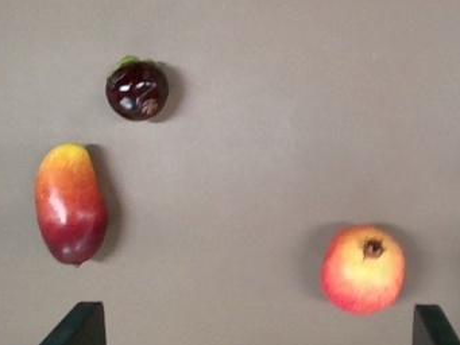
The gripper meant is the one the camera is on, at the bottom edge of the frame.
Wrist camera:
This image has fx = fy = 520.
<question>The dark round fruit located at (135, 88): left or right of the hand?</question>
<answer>left</answer>
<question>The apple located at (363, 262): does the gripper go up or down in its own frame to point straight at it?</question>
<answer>down</answer>
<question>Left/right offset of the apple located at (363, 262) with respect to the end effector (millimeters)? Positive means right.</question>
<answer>71</answer>
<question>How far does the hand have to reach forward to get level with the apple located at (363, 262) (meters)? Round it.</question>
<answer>0.28</answer>
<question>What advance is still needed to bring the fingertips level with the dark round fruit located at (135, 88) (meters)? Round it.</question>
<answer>0.35</answer>
